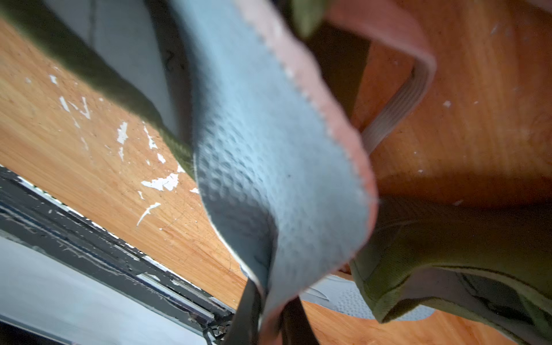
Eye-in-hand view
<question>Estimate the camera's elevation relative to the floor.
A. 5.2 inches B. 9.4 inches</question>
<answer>A</answer>
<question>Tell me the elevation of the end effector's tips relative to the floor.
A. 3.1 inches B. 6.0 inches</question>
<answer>A</answer>
